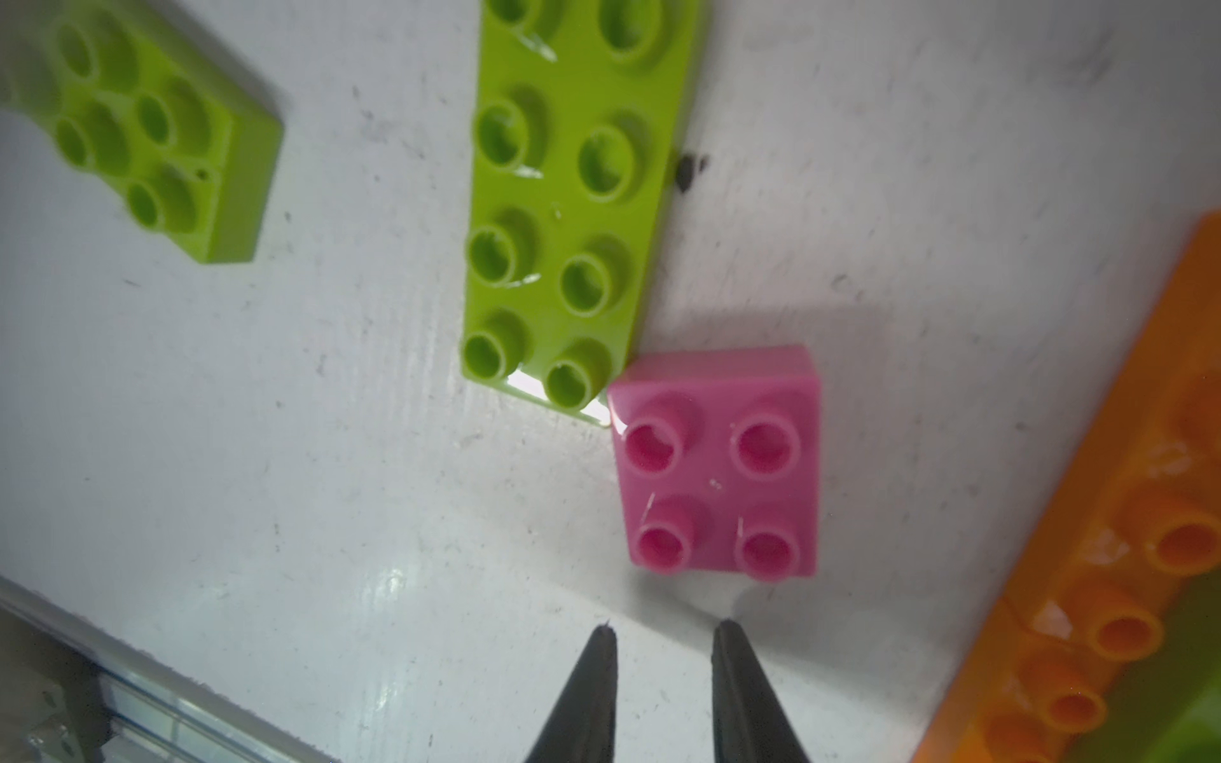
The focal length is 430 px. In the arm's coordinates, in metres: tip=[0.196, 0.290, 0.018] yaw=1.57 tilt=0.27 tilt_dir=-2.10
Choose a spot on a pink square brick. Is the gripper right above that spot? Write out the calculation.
Pink square brick: at (718, 463)
Where the gripper would land: (646, 616)
Offset right in the image: about 0.013 m
Offset up in the image: about 0.045 m
Image right, in the arm's axes = (cos(yaw), sin(yaw)) = (cos(1.57), sin(1.57)) = (0.001, 1.000)
Image up, in the arm's axes = (-sin(yaw), cos(yaw)) = (-1.000, 0.001)
Move = offset right * image right + offset up * image up = 0.013 * (0.001, 1.000) + 0.045 * (-1.000, 0.001) = (-0.045, 0.013) m
Goal = tip + move = (0.196, 0.290) + (-0.045, 0.013) = (0.151, 0.303) m
Length of the move = sqrt((-0.045)^2 + 0.013^2) = 0.047 m
Lined up (within 0.02 m)? 0.047 >= 0.02, so no
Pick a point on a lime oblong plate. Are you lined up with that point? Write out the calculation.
Lime oblong plate: at (569, 199)
Where the gripper would land: (646, 616)
Offset right in the image: about -0.014 m
Offset up in the image: about 0.084 m
Image right, in the arm's axes = (cos(yaw), sin(yaw)) = (cos(1.57), sin(1.57)) = (0.001, 1.000)
Image up, in the arm's axes = (-sin(yaw), cos(yaw)) = (-1.000, 0.001)
Move = offset right * image right + offset up * image up = -0.014 * (0.001, 1.000) + 0.084 * (-1.000, 0.001) = (-0.084, -0.014) m
Goal = tip + move = (0.196, 0.290) + (-0.084, -0.014) = (0.112, 0.276) m
Length of the move = sqrt((-0.084)^2 + (-0.014)^2) = 0.085 m
Lined up (within 0.02 m)? 0.085 >= 0.02, so no
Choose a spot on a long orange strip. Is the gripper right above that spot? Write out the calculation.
Long orange strip: at (1122, 561)
Where the gripper would land: (646, 616)
Offset right in the image: about 0.074 m
Offset up in the image: about 0.036 m
Image right, in the arm's axes = (cos(yaw), sin(yaw)) = (cos(1.57), sin(1.57)) = (0.001, 1.000)
Image up, in the arm's axes = (-sin(yaw), cos(yaw)) = (-1.000, 0.001)
Move = offset right * image right + offset up * image up = 0.074 * (0.001, 1.000) + 0.036 * (-1.000, 0.001) = (-0.036, 0.074) m
Goal = tip + move = (0.196, 0.290) + (-0.036, 0.074) = (0.160, 0.364) m
Length of the move = sqrt((-0.036)^2 + 0.074^2) = 0.082 m
Lined up (within 0.02 m)? 0.082 >= 0.02, so no
